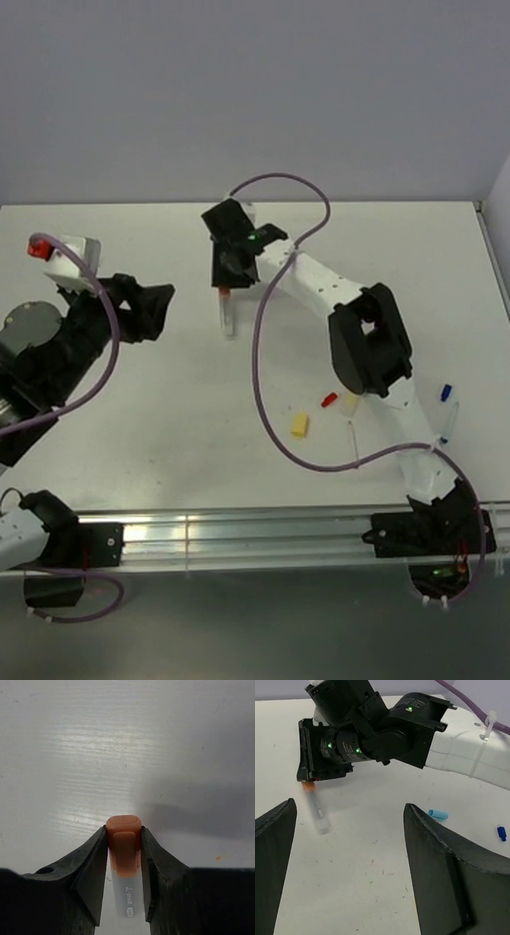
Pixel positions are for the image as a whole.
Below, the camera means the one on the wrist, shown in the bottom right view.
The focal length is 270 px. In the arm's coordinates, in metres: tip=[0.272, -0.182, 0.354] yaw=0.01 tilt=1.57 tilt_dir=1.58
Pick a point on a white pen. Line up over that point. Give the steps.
White pen: pixel (318, 814)
Going straight down, the gripper lands at: (287, 924)
Gap right in the image ~ 0.026 m
Gap up in the image ~ 0.192 m
Image right, in the arm's axes = (cos(yaw), sin(yaw)) = (cos(0.01), sin(0.01)) = (1.000, 0.010)
Image up, in the arm's axes = (-sin(yaw), cos(yaw)) = (-0.010, 1.000)
Move = gap right * image right + gap up * image up = 0.026 * (1.000, 0.010) + 0.192 * (-0.010, 1.000) = (0.024, 0.192) m
Goal = tip + move = (0.272, -0.182) + (0.024, 0.192) = (0.296, 0.010) m
Length of the move = sqrt(0.024**2 + 0.192**2) = 0.193 m
Lined up to begin with (within 0.02 m)? 0.193 >= 0.02, so no
